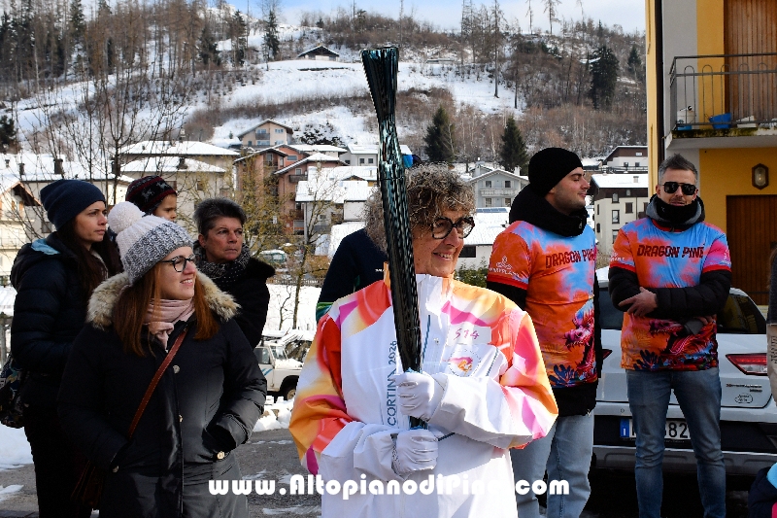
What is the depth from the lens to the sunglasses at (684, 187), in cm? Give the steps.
Opposite edges: (663, 186), (696, 189)
True span across the line of sight ≈ 14.9 cm
Span in the image = √((696 - 663)² + (189 - 186)²) = 33 px
Focal length ≈ 650 px
Distance from the camera = focal length · true span / span in the image = 650 · 14.9 / 33 = 293.5 cm
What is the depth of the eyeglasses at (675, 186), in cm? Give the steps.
Opposite edges: (663, 186), (696, 189)
True span across the line of sight ≈ 14.9 cm
Span in the image = √((696 - 663)² + (189 - 186)²) = 33 px
Distance from the camera = focal length · true span / span in the image = 650 · 14.9 / 33 = 293.5 cm
